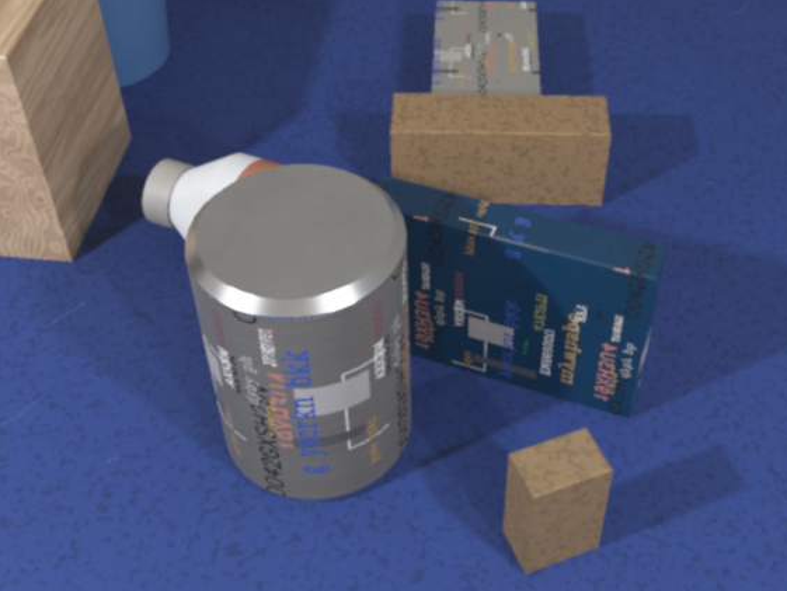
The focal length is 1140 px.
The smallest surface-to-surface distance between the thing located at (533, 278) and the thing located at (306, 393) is 1 cm.
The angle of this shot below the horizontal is 46°.
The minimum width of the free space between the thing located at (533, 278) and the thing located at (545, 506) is 5 cm.
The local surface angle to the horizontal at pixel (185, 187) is 41°.
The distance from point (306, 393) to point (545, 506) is 9 cm.
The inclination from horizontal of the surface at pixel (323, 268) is 0°.
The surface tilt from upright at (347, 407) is 0°.
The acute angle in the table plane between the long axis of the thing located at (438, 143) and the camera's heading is 85°.
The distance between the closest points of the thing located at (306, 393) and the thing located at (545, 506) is 5 cm.
